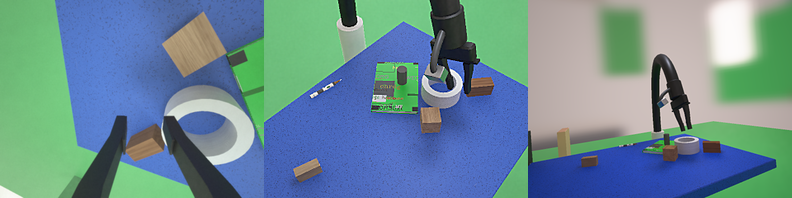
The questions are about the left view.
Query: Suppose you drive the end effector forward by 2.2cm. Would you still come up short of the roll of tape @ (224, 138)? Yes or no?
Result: Yes
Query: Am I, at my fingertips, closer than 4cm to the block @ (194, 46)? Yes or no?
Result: No
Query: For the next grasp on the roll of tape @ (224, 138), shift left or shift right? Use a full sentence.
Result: To reach the roll of tape @ (224, 138), the hand has to go right.
